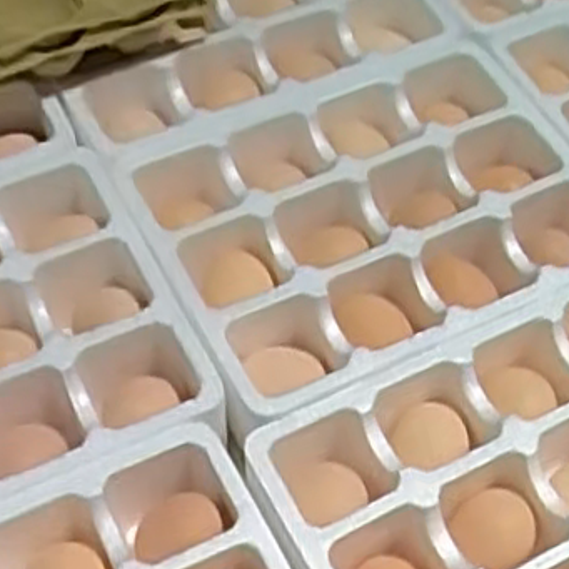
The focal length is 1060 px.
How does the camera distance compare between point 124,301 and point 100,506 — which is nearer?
point 100,506

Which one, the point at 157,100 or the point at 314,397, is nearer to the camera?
the point at 314,397

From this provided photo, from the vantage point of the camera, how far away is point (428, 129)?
61.8 cm

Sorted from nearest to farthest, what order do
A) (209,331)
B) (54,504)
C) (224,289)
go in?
(54,504) → (209,331) → (224,289)

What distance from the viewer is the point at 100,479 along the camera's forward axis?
1.604 ft

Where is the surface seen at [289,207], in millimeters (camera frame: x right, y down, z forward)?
(3, -42, 586)

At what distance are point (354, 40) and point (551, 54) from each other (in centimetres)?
12.3

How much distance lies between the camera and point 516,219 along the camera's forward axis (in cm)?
60.1

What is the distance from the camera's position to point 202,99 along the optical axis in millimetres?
647

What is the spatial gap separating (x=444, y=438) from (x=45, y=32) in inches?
11.72

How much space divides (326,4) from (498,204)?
0.595 feet

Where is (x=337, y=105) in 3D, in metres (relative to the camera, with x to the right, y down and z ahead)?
(0.032, -0.104, 0.628)

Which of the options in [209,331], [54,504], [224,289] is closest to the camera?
[54,504]

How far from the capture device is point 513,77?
644 mm

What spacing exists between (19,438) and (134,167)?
158mm

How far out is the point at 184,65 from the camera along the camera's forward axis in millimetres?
644

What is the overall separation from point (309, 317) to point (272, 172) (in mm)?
108

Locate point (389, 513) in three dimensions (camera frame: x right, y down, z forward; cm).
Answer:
(4.8, 10.5, 47.8)

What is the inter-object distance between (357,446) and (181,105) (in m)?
0.237

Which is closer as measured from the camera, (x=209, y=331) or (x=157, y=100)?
(x=209, y=331)

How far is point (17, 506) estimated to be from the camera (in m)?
0.480

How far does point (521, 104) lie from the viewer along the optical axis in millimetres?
632

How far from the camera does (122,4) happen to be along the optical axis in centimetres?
58.7
